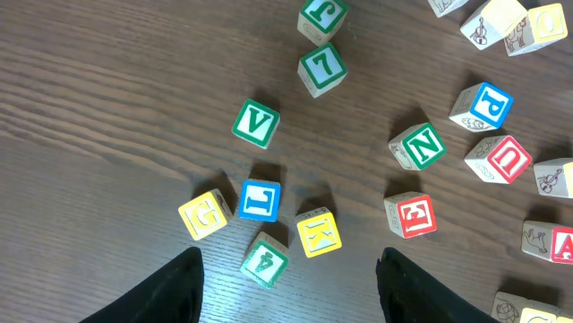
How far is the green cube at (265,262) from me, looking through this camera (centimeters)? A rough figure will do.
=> 23 cm from the camera.
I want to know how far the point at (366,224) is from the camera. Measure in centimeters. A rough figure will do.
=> The point at (366,224) sits about 27 cm away.
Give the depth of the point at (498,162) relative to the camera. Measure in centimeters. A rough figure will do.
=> About 24 cm from the camera.
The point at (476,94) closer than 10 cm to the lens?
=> No
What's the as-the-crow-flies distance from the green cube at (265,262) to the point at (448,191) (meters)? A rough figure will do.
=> Somewhere around 0.18 m.
